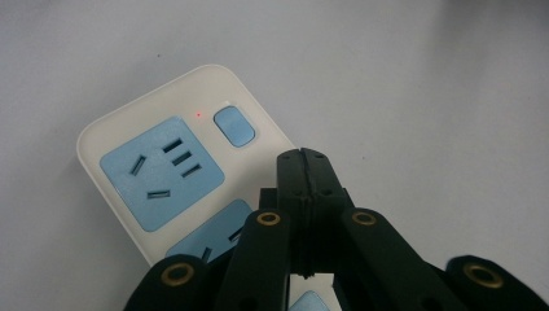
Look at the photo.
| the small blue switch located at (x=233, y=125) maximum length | 0.018 m |
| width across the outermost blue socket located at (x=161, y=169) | 0.034 m |
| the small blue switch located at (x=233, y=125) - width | 0.012 m |
